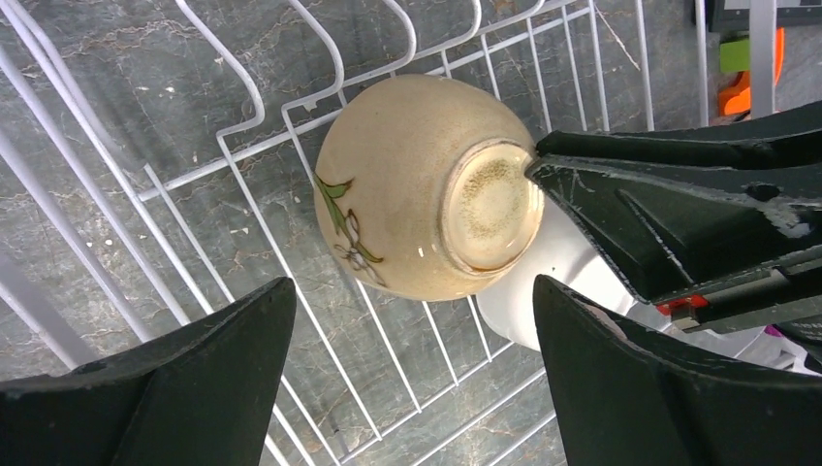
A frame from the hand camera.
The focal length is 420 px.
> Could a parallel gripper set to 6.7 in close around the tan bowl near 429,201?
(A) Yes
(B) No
(A) Yes
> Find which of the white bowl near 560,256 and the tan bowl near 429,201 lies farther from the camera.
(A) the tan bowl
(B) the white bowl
(B) the white bowl
